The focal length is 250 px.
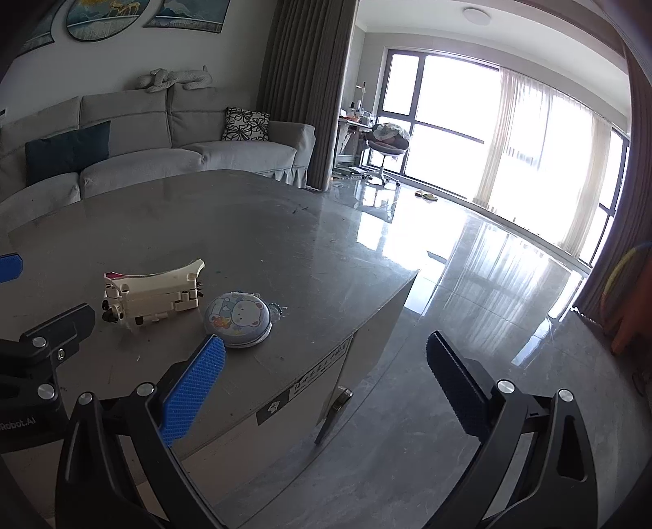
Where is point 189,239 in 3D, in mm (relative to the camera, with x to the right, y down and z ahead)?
(-190, -41, 314)

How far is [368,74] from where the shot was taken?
2976 millimetres

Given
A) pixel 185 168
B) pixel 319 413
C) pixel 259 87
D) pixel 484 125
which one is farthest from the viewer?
pixel 484 125

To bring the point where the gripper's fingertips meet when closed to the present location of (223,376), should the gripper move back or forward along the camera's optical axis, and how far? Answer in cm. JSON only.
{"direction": "forward", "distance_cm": 2.8}

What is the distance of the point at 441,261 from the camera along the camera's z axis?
4.516 ft

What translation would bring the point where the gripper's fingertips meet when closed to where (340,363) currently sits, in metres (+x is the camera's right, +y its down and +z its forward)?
(0.014, 0.059, 0.106)

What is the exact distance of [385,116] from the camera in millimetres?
3312

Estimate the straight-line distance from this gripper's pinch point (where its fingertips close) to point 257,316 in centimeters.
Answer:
8.7

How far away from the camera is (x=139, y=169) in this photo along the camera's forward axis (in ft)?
3.011

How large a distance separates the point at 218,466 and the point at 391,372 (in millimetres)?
611

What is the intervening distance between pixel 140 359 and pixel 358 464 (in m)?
0.497

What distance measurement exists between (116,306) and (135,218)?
0.971ft

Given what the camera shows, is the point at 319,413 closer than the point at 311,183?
Yes

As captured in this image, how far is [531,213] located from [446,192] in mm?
1288

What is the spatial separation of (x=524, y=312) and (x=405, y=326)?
32.56 inches

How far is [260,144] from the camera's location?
154.0 cm

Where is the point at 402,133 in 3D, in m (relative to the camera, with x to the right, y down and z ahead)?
(1.004, -1.738, 2.788)

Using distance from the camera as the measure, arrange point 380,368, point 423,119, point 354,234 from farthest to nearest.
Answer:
point 423,119 → point 380,368 → point 354,234

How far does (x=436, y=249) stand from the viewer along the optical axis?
1.520 metres

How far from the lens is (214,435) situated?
0.118 metres

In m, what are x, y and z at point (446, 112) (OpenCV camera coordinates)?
(1.707, -2.188, 2.732)

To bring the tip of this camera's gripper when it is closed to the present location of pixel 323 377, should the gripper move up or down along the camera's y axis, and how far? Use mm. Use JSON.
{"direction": "down", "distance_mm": 63}

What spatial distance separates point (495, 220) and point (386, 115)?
2.251 meters

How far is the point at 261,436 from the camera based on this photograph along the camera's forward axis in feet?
0.554

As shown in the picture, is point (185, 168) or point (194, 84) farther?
point (194, 84)

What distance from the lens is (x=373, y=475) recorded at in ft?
1.287

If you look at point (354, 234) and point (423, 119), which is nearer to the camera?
point (354, 234)
